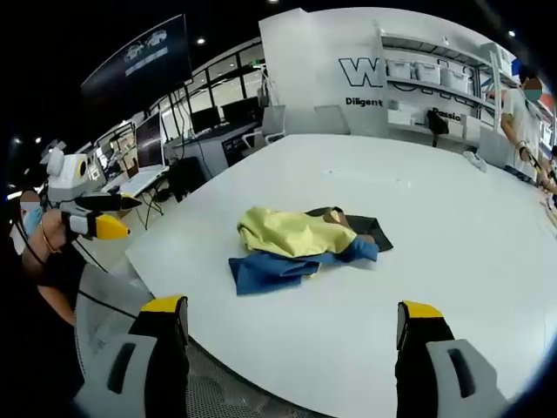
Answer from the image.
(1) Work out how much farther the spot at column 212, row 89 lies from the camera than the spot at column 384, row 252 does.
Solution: 291.3 centimeters, approximately.
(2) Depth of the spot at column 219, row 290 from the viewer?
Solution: The spot at column 219, row 290 sits about 29.0 centimeters away.
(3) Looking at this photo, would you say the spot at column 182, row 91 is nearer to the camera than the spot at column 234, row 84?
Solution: nope
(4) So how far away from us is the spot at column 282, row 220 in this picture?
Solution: 32.1 centimeters from the camera.
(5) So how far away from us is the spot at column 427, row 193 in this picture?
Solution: It's roughly 42.4 centimeters from the lens.
